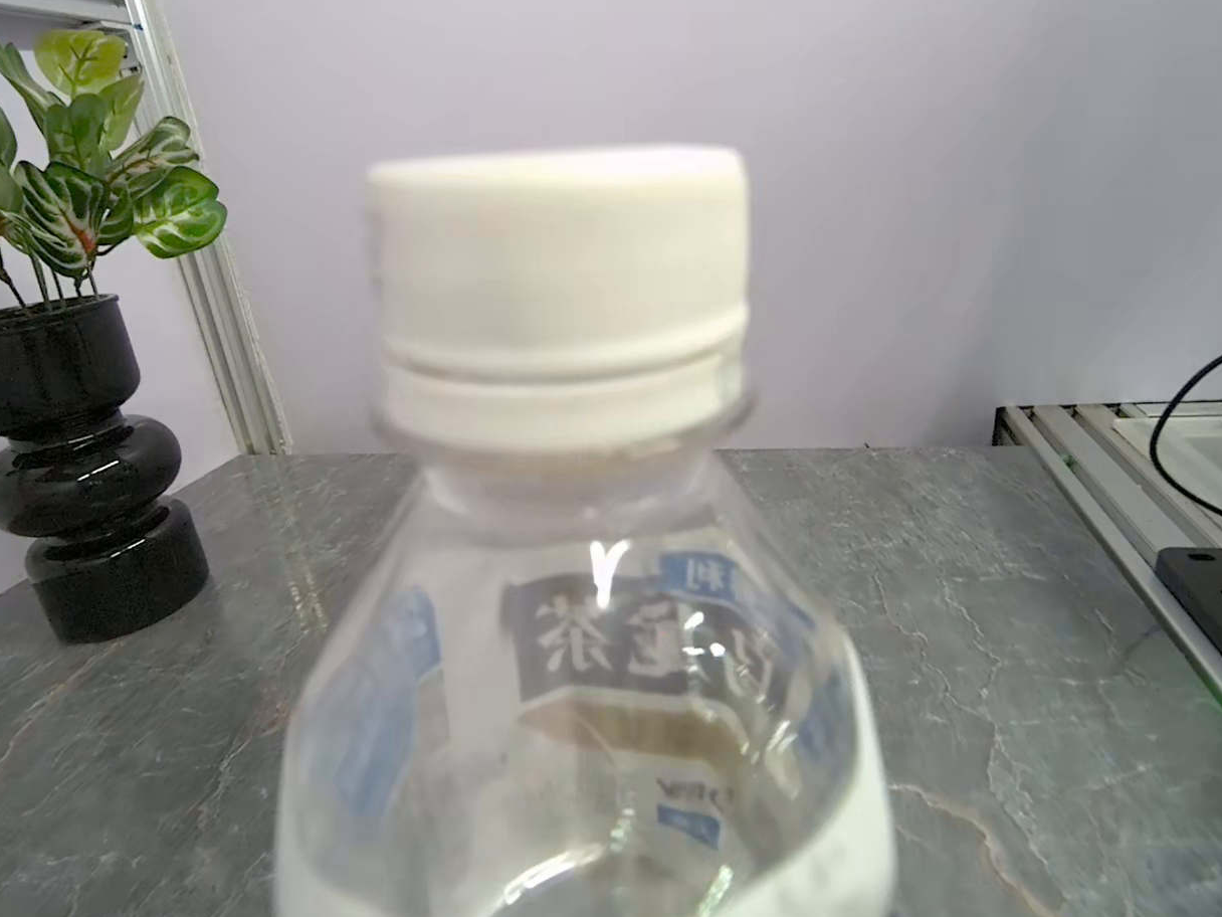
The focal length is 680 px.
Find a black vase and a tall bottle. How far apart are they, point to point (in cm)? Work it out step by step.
Black vase: at (41, 372), depth: about 35.5 cm
Tall bottle: at (483, 909), depth: about 6.7 cm
Gap across the image: about 28.6 cm
Depth gap = 35.5 - 6.7 = 28.8 cm
Distance = sqrt(gap across the image^2 + depth gap^2) = sqrt(28.6^2 + 28.8^2) = 40.6 cm
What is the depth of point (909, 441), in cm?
57.8
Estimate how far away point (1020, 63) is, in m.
0.469
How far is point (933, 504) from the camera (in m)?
0.426
